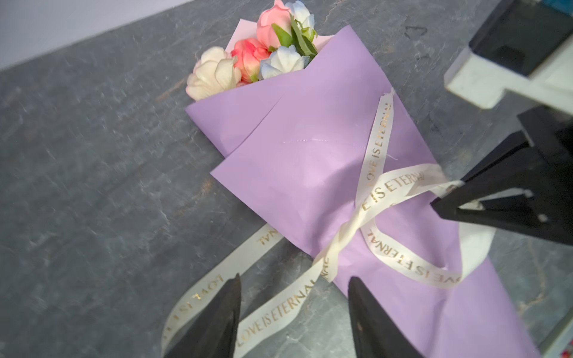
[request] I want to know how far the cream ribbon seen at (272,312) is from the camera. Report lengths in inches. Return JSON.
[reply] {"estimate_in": 8.7}
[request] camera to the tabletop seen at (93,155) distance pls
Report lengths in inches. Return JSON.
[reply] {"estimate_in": 11.3}
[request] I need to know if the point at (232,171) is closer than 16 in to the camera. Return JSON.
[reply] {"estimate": true}
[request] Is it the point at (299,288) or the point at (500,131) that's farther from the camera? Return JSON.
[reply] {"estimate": "point at (500,131)"}
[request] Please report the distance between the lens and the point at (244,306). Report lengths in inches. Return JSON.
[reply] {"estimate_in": 8.8}
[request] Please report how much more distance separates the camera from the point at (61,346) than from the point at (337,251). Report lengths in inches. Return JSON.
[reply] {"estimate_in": 1.1}
